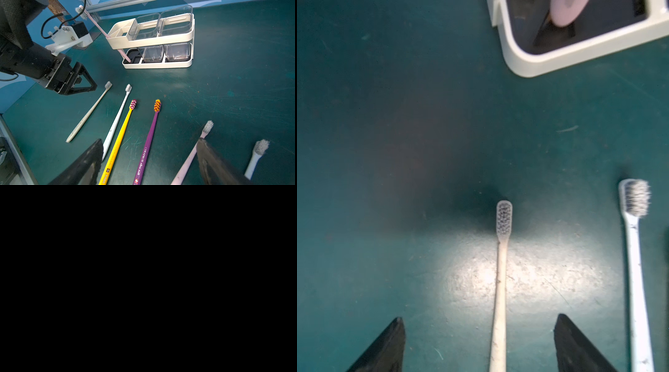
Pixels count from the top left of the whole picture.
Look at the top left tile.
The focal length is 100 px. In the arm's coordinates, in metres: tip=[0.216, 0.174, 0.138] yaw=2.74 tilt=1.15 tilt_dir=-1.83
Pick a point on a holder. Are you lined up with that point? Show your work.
Holder: pixel (159, 41)
Where the gripper would land if lowered straight down: (167, 159)
Offset right in the image ≈ 0.015 m, after correcting for the viewing angle (in raw pixels, the point is left of the landing spot)
Offset up in the image ≈ 0.215 m
Image right, in the arm's axes = (cos(yaw), sin(yaw)) = (cos(2.74), sin(2.74)) = (-0.920, 0.391)
Image up, in the arm's axes = (-sin(yaw), cos(yaw)) = (-0.391, -0.920)
Move = offset right × image right + offset up × image up = 0.015 × (-0.920, 0.391) + 0.215 × (-0.391, -0.920) = (-0.098, -0.192) m
Target = tip + move = (0.216, 0.174) + (-0.098, -0.192) = (0.118, -0.018) m
Distance to move = √((-0.098)² + (-0.192)²) = 0.216 m
Lined up (within 0.02 m)? 0.216 ≥ 0.02, so no
